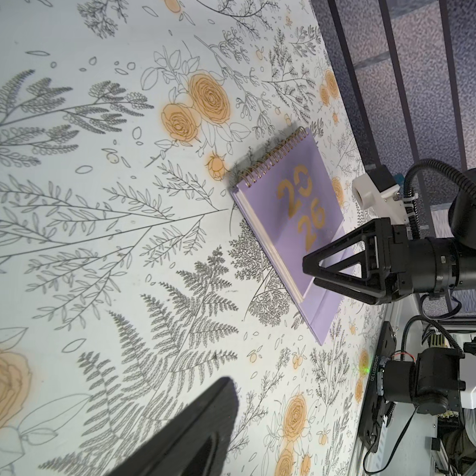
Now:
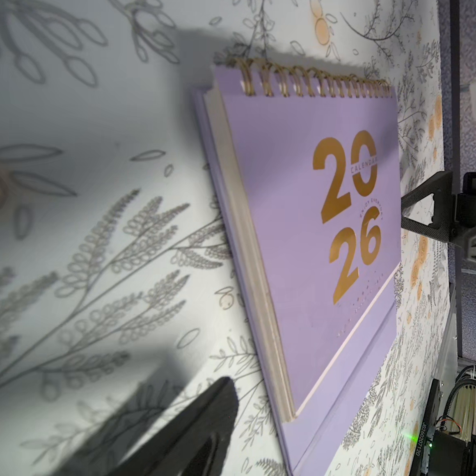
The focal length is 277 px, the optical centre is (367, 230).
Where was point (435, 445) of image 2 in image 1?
[387, 370]
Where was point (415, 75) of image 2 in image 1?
[290, 49]
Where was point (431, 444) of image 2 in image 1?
[384, 370]
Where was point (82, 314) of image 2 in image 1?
[4, 126]
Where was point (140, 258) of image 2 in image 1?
[39, 108]
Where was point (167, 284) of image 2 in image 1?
[61, 131]
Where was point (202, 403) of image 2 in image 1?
on the gripper
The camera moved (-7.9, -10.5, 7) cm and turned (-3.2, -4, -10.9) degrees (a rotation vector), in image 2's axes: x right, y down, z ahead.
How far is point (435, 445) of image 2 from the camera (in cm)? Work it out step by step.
Match in image 1: (387, 370)
Lens distortion: small, but non-square pixels can throw off triangulation
Estimated depth ≈ 43.6 cm
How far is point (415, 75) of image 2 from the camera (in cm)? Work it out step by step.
Match in image 1: (290, 49)
Lens distortion: small, but non-square pixels can throw off triangulation
Estimated depth ≈ 28.2 cm
